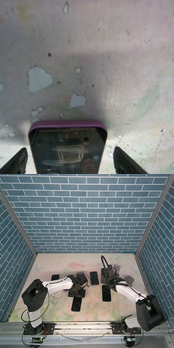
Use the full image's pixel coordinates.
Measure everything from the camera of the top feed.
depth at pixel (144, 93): 9.4 cm
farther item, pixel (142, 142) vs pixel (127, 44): pixel (142, 142)
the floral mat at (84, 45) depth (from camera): 7.0 cm
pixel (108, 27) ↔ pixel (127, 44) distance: 1.8 cm
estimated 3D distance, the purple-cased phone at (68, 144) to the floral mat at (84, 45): 8.0 cm
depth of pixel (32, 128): 7.6 cm
